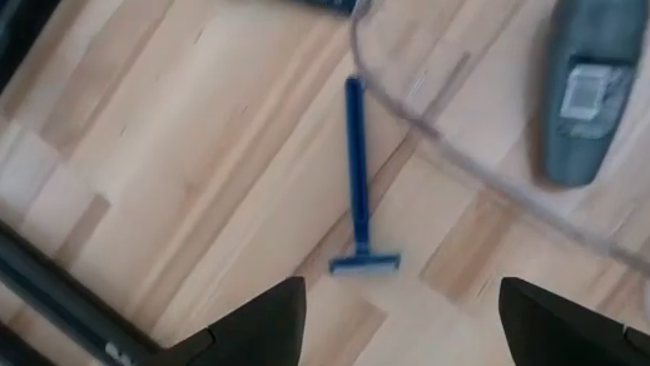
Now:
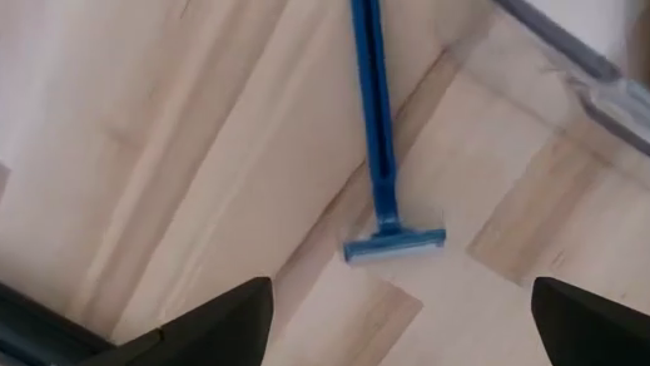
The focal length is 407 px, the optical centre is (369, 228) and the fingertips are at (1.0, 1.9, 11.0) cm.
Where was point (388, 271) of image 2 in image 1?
[361, 286]
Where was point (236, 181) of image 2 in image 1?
[261, 218]
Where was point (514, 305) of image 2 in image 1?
[453, 321]
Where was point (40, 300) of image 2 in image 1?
[106, 300]
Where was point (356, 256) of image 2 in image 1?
[337, 267]
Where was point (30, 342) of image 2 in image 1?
[94, 323]
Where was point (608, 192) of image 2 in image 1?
[518, 237]
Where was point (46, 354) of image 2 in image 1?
[105, 335]
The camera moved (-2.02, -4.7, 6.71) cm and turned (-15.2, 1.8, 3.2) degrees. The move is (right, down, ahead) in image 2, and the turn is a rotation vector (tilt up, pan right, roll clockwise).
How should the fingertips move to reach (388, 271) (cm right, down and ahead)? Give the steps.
Same point in image 1: (361, 286)
Lens distortion: small
Corrected for the turn = (361, 286) rotated by (15.2, -1.8, -3.2) degrees = (348, 178)
Shift in y = 178 - 271 = -93 px
Pixels from centre = 178 - 228 = -50 px
Depth = (focal length * move down - pixels from centre * move ahead) / shift = (407 * (-4.7) - (-50) * 6.71) / (-93) = (-1912.9 - (-335.5)) / (-93) = -1577.4 / (-93) = 17.0 cm
Right of the camera = (x - centre x) * depth / focal length = (388 - 369) * 17.0 / 407 = 0.8 cm
Down from the camera = (y - centre y) * depth / focal length = (271 - 228) * 17.0 / 407 = 1.8 cm
Offset = (right, down, depth) - fingertips = (0.8, 1.8, 17.0) - (1.0, 1.9, 11.0) = (-0.2, -0.1, 6.0) cm
Would closing now pinch that exact spot? no
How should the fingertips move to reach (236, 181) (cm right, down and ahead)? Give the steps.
Same point in image 1: (261, 218)
Lens distortion: small
Corrected for the turn = (261, 218) rotated by (15.2, -1.8, -3.2) degrees = (239, 113)
Shift in y = 113 - 181 = -68 px
Pixels from centre = 113 - 228 = -115 px
Depth = (focal length * move down - pixels from centre * move ahead) / shift = (407 * (-4.7) - (-115) * 6.71) / (-68) = (-1912.9 - (-771.65)) / (-68) = -1141.25 / (-68) = 16.8 cm
Right of the camera = (x - centre x) * depth / focal length = (236 - 369) * 16.8 / 407 = -5.5 cm
Down from the camera = (y - centre y) * depth / focal length = (181 - 228) * 16.8 / 407 = -1.9 cm
Offset = (right, down, depth) - fingertips = (-5.5, -1.9, 16.8) - (1.0, 1.9, 11.0) = (-6.5, -3.8, 5.8) cm
Would closing now pinch that exact spot? no
